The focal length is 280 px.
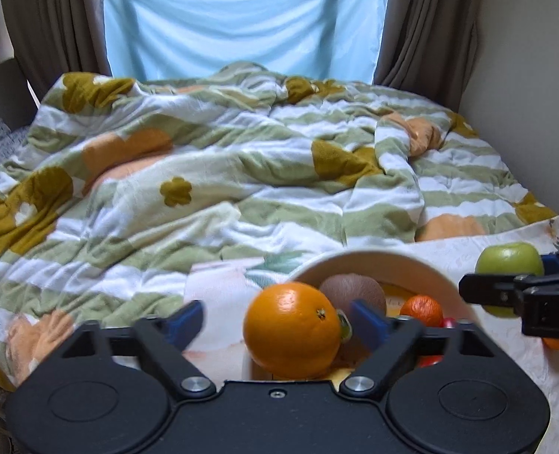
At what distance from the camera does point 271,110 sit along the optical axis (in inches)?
32.74

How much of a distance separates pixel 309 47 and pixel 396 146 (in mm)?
832

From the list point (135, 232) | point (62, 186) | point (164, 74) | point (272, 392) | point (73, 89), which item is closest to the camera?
point (272, 392)

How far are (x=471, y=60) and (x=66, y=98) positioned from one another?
63.32 inches

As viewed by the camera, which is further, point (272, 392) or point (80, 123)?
point (80, 123)

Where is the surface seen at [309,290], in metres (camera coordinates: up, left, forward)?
(-0.036, -0.017, 0.153)

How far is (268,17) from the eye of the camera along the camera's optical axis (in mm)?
985

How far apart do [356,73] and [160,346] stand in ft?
4.925

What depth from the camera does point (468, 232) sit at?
0.459m

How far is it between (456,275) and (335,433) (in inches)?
10.29

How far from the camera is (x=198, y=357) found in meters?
0.181

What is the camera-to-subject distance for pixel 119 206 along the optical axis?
48.1cm

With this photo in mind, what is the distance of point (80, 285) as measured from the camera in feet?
1.330

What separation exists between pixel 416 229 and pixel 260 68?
2.858 ft

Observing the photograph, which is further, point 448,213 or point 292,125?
point 292,125

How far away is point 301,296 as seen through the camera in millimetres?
147

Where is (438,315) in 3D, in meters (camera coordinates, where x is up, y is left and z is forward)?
(-0.067, -0.123, 0.182)

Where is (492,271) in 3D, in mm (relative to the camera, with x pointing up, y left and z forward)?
(-24, -124, 125)

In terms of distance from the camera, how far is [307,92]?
0.891 m

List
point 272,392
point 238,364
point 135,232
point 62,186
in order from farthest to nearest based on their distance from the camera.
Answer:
point 62,186
point 135,232
point 238,364
point 272,392

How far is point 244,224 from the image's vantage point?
1.671 feet

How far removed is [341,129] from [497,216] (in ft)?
1.591

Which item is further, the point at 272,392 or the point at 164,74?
the point at 164,74
